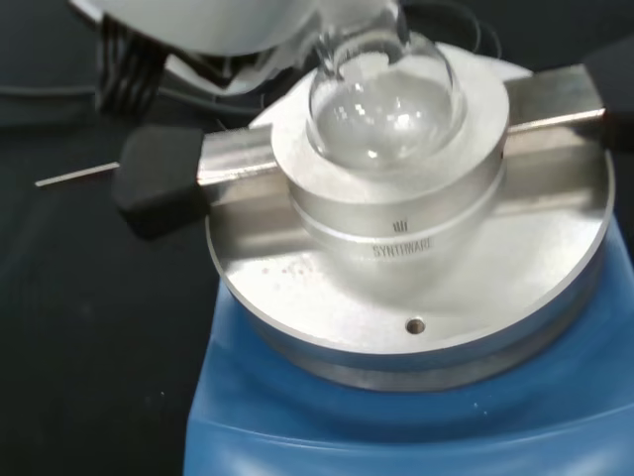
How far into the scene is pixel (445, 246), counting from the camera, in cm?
about 19.7cm
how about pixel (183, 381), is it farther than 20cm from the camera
yes
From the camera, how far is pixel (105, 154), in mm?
about 416mm
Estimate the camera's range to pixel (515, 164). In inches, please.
about 8.0in
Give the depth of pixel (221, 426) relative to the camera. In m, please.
about 0.207m
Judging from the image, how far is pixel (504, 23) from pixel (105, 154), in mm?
about 288mm
